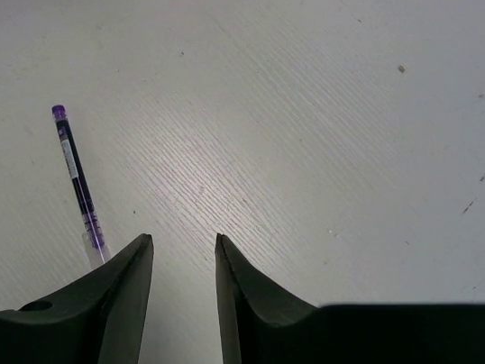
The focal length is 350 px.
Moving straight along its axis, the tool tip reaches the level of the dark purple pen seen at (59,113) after 13.6 cm.
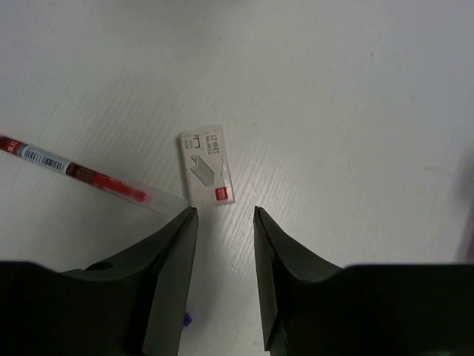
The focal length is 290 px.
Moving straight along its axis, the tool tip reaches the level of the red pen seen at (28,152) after 5.2 cm.
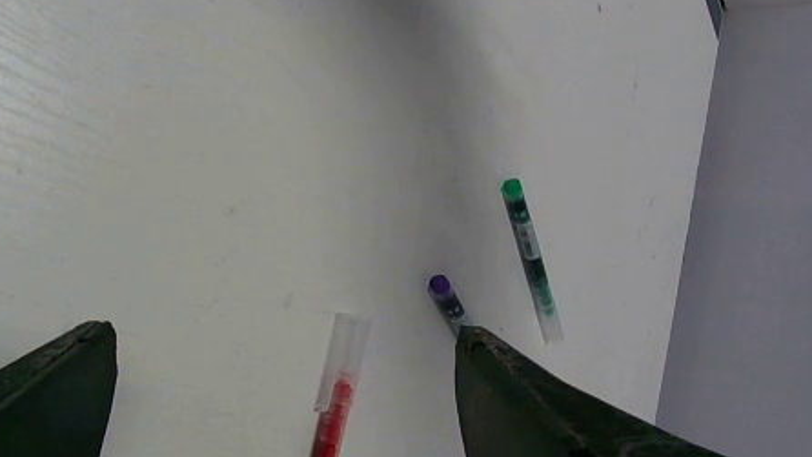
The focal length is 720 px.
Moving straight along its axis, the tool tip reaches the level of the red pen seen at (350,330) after 9.7 cm.
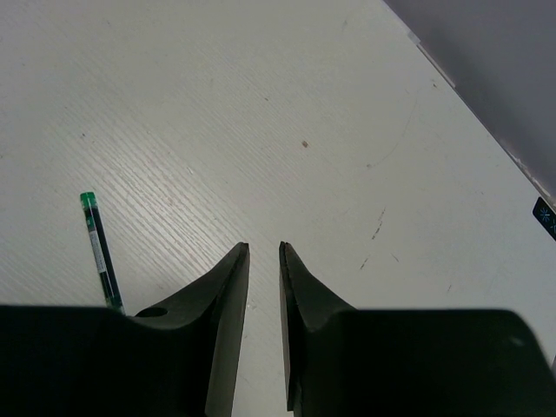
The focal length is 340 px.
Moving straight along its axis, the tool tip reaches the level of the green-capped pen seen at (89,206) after 7.6 cm.
